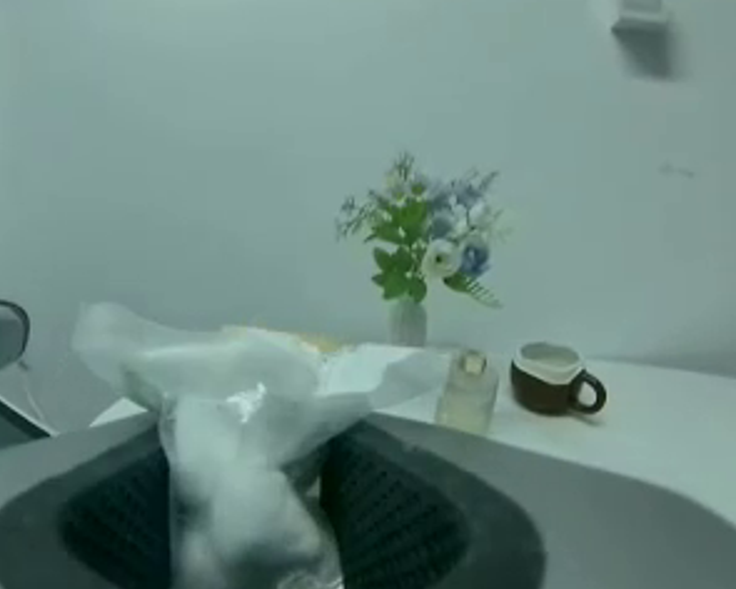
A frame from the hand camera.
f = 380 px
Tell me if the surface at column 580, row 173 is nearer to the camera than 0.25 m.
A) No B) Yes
A
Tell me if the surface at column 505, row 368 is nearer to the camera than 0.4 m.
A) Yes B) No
B
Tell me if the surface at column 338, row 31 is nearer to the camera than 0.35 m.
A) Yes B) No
B
